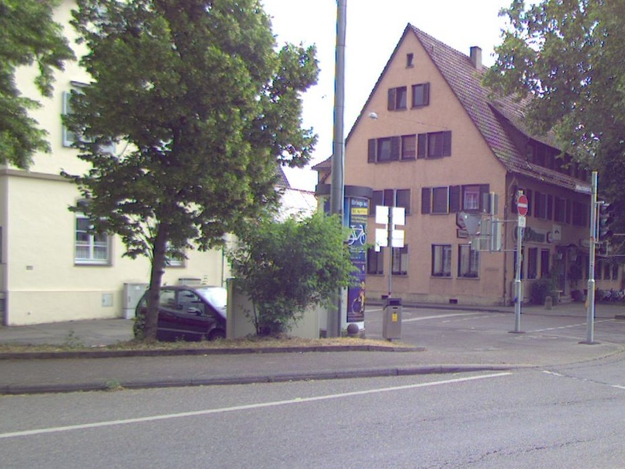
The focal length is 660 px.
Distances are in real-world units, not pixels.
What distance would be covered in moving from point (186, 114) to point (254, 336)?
3.80 metres

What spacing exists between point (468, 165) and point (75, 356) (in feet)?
84.7

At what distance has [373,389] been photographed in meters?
8.49

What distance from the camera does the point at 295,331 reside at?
12851mm

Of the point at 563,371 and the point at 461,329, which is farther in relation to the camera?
the point at 461,329

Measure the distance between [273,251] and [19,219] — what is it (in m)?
13.2

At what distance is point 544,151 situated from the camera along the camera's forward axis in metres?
39.0

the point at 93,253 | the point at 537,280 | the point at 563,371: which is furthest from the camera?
the point at 537,280

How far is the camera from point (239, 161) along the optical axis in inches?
429

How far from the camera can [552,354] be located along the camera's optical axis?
460 inches

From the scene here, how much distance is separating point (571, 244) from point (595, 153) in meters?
5.83

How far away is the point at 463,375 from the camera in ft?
31.0

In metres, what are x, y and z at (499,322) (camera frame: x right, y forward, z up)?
(6.14, 20.81, -2.76)

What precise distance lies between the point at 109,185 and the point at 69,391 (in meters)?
4.03

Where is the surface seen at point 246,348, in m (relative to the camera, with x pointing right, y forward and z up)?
(-1.06, 11.13, -1.82)

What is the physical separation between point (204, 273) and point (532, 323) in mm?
12895

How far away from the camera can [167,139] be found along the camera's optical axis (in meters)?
12.4

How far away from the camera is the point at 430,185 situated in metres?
34.4

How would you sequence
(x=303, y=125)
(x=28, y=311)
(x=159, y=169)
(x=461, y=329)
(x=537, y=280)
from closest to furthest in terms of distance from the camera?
(x=159, y=169)
(x=303, y=125)
(x=461, y=329)
(x=28, y=311)
(x=537, y=280)

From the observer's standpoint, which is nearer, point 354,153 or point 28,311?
point 28,311

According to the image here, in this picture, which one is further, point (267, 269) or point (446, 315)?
point (446, 315)

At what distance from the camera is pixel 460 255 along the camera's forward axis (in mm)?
37849

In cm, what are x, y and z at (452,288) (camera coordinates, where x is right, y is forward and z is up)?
(718, 3306, -263)
